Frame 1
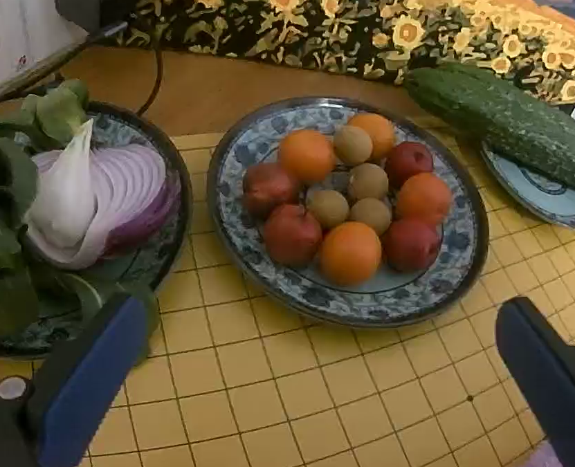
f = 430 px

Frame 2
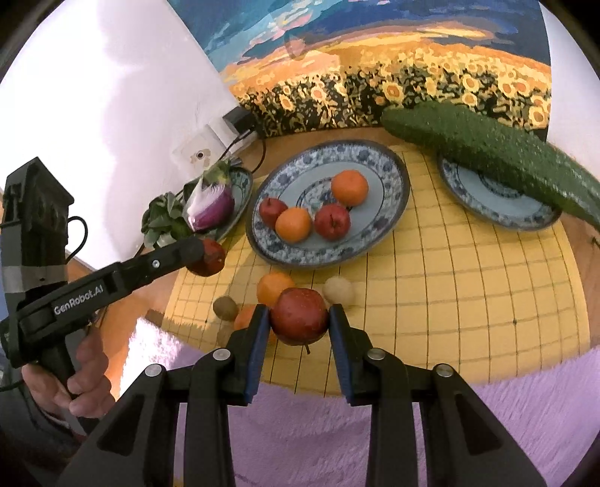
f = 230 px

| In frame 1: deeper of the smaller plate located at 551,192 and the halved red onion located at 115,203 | The smaller plate |
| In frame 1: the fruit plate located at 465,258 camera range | 243 mm |
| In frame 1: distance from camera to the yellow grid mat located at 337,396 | 199 mm |
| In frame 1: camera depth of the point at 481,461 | 183 mm |
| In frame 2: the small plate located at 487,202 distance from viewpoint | 154 mm |
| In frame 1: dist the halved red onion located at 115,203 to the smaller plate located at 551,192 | 327 mm |
